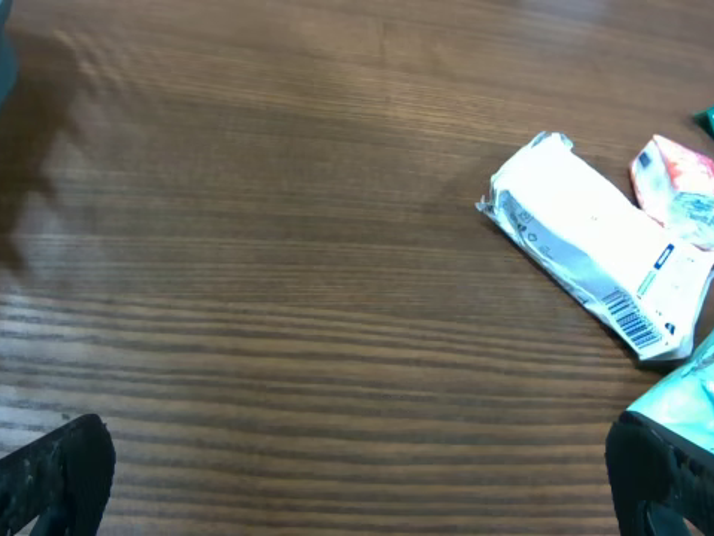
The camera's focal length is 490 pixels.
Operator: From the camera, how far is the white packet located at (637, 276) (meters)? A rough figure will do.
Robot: 0.23 meters or so.
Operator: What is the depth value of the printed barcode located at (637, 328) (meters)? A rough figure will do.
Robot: 0.23 meters, roughly.
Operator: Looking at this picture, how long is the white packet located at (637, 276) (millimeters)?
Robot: Probably 118 millimeters.
